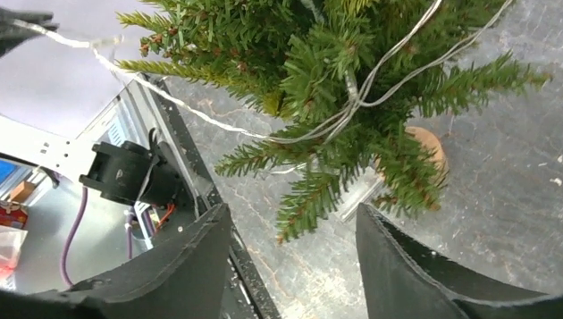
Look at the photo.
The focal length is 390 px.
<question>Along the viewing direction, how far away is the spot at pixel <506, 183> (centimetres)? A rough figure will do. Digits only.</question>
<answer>41</answer>
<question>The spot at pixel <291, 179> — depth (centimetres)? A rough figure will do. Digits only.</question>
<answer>56</answer>
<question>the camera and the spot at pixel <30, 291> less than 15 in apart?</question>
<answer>no</answer>
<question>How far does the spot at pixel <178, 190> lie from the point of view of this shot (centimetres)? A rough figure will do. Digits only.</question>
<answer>65</answer>
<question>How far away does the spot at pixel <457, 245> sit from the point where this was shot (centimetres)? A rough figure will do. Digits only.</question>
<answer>42</answer>
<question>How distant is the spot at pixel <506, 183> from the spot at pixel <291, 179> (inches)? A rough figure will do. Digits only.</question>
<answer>11</answer>
